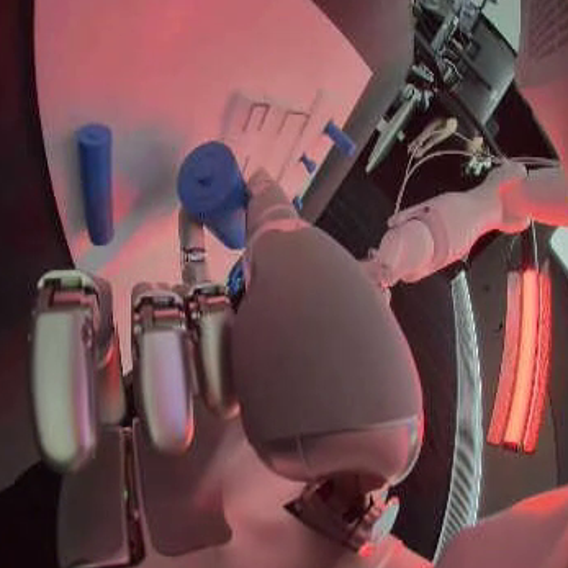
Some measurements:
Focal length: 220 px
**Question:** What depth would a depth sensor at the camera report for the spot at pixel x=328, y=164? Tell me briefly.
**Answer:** That's 16.4 inches.

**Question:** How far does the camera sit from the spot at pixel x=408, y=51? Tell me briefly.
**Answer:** It's 14.1 inches away.

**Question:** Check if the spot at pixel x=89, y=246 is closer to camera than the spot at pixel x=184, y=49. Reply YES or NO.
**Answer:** NO.

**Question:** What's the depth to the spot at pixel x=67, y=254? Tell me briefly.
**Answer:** 3.4 inches, roughly.

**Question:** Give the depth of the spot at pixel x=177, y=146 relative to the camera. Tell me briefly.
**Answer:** 4.2 inches, roughly.

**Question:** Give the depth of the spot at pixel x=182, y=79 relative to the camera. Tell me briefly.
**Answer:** Roughly 3.1 inches from the viewpoint.

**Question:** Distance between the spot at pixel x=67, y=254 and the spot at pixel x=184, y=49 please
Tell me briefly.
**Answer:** approx 4.4 inches

